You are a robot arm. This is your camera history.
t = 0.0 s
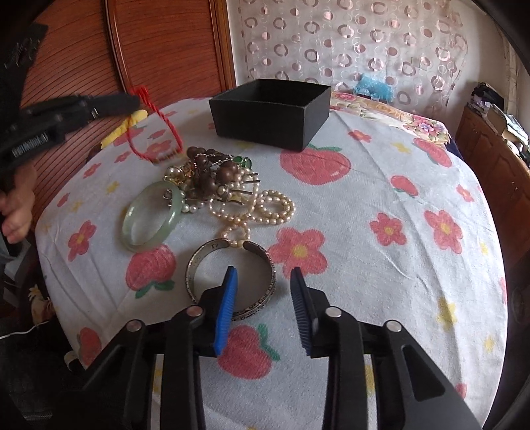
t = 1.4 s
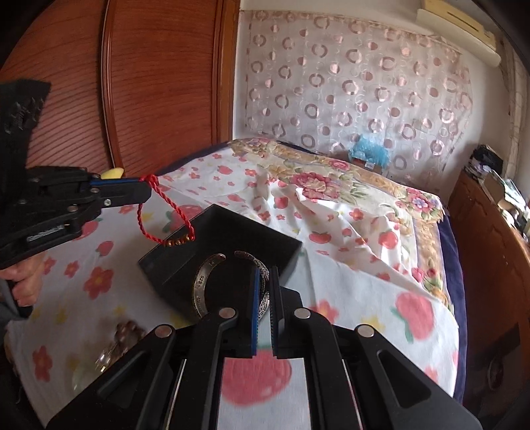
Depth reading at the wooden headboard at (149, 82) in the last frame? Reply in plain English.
About 65.3 cm.
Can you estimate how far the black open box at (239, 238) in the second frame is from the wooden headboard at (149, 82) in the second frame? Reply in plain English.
Best guess: 91.4 cm.
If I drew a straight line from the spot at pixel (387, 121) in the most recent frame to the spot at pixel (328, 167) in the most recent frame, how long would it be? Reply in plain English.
Straight line: 95.9 cm.
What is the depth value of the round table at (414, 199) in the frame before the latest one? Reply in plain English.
Roughly 16.8 cm.
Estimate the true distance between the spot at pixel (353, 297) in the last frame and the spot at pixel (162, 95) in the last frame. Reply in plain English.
Around 107.7 cm.
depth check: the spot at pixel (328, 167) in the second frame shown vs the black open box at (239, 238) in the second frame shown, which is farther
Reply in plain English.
the spot at pixel (328, 167) in the second frame shown
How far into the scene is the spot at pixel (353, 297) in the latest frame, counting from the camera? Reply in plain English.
Roughly 22.5 cm from the viewpoint.
